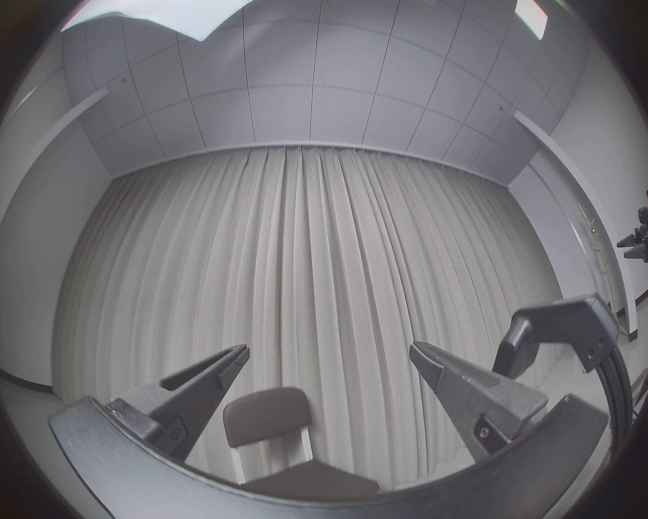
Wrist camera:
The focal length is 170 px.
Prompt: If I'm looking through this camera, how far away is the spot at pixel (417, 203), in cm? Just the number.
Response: 145.4

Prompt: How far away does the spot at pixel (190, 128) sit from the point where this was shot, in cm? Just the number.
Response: 124.7

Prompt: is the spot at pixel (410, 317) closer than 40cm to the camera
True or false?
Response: False

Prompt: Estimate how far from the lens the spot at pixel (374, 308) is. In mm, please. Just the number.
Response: 1020

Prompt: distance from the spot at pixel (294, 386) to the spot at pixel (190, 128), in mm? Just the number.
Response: 2390

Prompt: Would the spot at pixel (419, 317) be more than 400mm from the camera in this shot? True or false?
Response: True

